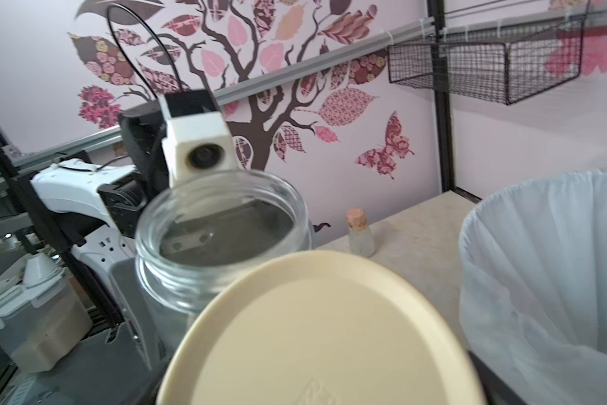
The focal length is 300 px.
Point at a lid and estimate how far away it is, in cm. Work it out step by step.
Pixel: (319, 376)
Edges: (169, 365), (471, 365)
Size in pixels = 471 − 169 = 302 px
Actual size ≈ 7.3 cm
Distance = focal length × actual size ÷ size in pixels = 300 × 7.3 ÷ 302 = 7.3 cm
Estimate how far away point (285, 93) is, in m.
0.76
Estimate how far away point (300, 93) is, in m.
0.77
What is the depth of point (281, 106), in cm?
76.5
